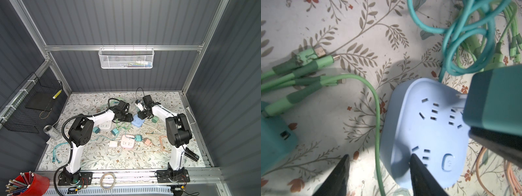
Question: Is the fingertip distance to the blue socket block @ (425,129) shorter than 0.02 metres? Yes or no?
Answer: no

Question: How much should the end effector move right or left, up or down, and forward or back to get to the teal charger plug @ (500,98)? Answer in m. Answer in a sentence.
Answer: To bring the fingertips to the teal charger plug @ (500,98), the gripper must move 0.075 metres to the right, 0.057 metres up and 0.003 metres back.

